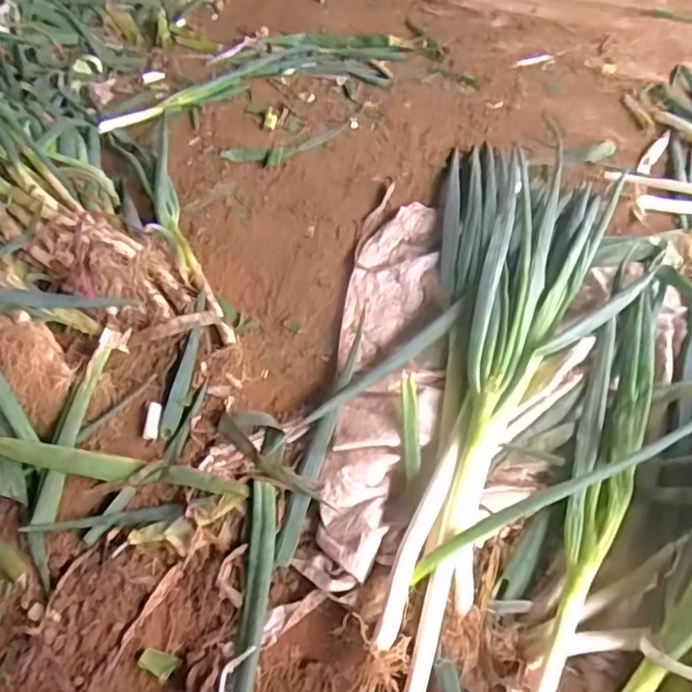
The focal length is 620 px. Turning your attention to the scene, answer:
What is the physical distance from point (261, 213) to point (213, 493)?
68.1cm

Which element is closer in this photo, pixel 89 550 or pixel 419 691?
pixel 419 691

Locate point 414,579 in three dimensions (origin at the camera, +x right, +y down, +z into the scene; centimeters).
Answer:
(7.5, 26.0, 69.3)

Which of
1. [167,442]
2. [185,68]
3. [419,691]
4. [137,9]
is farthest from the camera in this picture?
[137,9]

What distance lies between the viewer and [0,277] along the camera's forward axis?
39.73 inches

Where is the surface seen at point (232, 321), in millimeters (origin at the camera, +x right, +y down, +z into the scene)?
(-194, -42, 1065)

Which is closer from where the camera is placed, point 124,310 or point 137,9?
point 124,310

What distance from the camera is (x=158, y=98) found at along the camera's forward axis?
66.32 inches

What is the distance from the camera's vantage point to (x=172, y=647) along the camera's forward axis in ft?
2.379

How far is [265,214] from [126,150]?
381 mm

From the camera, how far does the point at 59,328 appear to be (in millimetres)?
1016

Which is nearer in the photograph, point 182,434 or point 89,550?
point 89,550

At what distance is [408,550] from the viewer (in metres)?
0.715

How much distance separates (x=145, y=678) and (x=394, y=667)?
11.22 inches

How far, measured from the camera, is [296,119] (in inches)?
60.82

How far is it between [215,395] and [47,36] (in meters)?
1.450

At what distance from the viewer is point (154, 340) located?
3.323 feet

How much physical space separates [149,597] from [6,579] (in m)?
0.190

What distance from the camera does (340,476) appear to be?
0.816m

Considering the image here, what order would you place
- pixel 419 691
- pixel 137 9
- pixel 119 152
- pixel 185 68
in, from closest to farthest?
pixel 419 691 → pixel 119 152 → pixel 185 68 → pixel 137 9

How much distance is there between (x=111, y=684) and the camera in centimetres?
70.4

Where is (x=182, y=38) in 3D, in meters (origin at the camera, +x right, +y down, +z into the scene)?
(-0.501, -0.942, 1.916)

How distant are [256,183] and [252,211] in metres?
0.092
